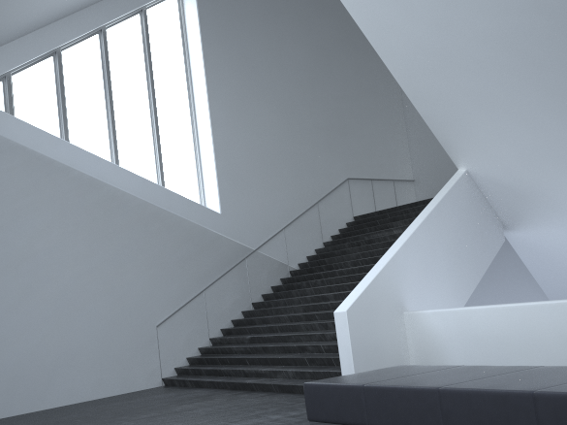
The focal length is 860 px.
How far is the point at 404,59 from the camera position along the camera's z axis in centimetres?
1534

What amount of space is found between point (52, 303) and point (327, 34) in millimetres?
12169

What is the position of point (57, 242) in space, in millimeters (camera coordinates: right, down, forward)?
(-4522, 591, 17090)

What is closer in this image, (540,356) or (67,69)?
(540,356)

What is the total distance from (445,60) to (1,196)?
8630 millimetres

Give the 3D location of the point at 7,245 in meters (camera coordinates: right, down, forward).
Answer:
(-5.26, 0.62, 16.23)

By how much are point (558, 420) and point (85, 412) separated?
989cm

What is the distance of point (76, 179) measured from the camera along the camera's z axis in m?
17.6

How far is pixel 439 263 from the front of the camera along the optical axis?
16.0 meters

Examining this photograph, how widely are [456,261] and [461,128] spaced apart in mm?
2534

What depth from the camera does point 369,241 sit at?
21.0 metres

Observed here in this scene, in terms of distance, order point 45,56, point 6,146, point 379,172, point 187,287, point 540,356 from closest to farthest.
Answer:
point 540,356 < point 6,146 < point 45,56 < point 187,287 < point 379,172

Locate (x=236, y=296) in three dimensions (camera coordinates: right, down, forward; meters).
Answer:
(-1.11, 1.99, 20.56)

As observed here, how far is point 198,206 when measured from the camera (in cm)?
2007

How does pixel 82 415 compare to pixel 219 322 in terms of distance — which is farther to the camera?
pixel 219 322

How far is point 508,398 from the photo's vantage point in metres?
7.44

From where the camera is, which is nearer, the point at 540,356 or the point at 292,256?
the point at 540,356

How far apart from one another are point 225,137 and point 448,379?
13.2 m

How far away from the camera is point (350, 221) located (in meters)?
24.3

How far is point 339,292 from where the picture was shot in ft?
59.2

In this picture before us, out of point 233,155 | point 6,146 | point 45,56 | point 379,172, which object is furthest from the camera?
point 379,172

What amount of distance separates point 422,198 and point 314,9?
6.75 metres

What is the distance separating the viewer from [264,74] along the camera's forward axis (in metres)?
22.6
